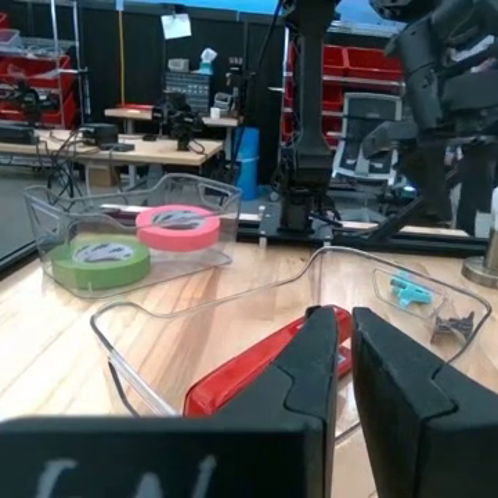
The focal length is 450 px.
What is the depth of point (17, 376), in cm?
38.2
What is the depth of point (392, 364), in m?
0.07
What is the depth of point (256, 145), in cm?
387.9
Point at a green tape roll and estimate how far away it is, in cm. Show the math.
Location: (103, 262)
Opposite edges: (96, 235), (103, 288)
Size in the image = √((103 − 96)² + (288 − 235)²) = 53 px
Physical size ≈ 6.7 cm
Distance = focal length × physical size ÷ size in the image = 450 × 6.7 ÷ 53 = 56.9 cm
